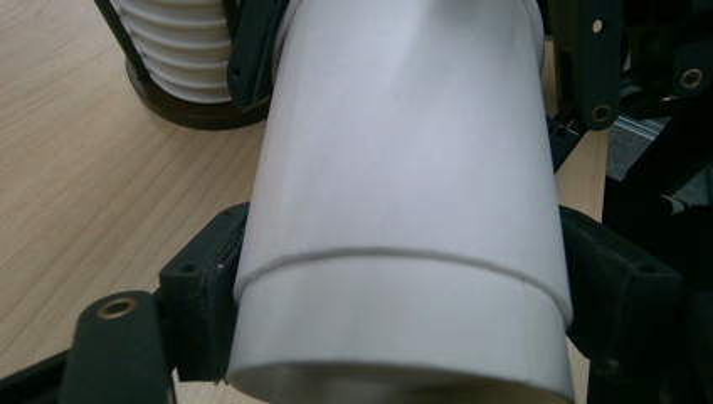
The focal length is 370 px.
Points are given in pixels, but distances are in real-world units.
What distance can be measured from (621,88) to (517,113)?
5.7cm

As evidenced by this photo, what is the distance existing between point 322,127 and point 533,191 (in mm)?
42

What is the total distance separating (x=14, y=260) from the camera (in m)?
0.170

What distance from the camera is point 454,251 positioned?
5.8cm

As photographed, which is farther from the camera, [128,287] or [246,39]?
[128,287]

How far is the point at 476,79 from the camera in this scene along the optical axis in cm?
7.1

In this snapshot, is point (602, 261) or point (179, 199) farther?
point (179, 199)

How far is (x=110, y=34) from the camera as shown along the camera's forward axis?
9.70 inches

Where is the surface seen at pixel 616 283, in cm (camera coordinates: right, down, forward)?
(4.7, 1.5, 6.5)

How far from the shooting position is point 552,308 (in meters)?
0.061

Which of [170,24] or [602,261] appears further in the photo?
[170,24]

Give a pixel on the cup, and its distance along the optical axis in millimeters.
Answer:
[404,169], 63 millimeters

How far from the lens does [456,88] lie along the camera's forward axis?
69mm

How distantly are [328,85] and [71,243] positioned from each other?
17.5cm

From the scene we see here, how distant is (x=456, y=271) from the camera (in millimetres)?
57

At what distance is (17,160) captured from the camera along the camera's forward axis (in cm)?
19.4

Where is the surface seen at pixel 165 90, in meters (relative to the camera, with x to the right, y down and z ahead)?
(-0.112, -0.066, 0.212)

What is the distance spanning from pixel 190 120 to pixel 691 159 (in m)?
0.438
